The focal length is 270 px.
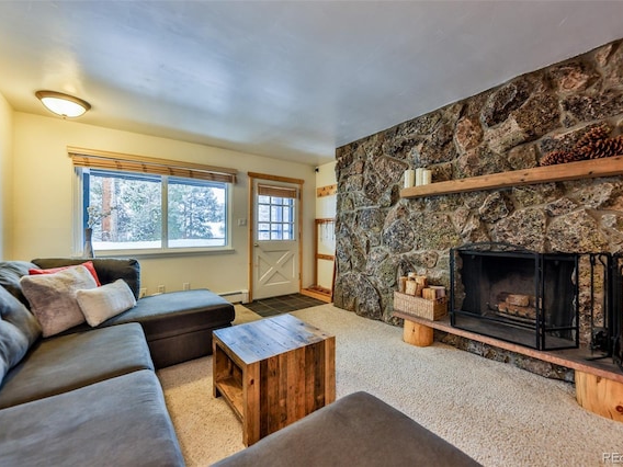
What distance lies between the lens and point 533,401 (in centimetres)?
172

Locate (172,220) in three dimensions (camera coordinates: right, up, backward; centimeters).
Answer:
(-191, 17, -382)

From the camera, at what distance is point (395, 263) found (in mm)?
3143

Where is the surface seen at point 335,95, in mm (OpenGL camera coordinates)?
(225, 1275, -2494)

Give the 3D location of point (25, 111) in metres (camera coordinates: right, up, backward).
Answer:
(-2.98, 1.28, -2.96)

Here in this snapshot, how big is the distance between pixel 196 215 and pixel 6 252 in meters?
1.88

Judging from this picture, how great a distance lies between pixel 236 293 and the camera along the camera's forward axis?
14.1 ft

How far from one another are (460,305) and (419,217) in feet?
3.19

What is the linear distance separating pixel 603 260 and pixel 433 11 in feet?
6.44

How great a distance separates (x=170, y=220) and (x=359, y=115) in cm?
284

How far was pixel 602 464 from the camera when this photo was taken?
1239mm

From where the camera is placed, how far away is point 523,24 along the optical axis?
1.57m

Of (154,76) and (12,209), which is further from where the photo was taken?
(12,209)

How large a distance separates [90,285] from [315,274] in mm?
3465

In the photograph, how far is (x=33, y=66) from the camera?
7.05ft

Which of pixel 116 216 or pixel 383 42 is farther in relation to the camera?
pixel 116 216

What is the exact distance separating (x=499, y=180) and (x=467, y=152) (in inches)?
19.0

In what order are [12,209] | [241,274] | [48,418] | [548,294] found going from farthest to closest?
[241,274] > [12,209] > [548,294] > [48,418]

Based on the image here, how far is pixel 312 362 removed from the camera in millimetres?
1639

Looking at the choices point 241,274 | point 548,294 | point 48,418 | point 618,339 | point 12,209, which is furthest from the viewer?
point 241,274

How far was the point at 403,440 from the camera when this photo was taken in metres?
0.85

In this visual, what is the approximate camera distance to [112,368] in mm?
1443

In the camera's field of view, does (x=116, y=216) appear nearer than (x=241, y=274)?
Yes
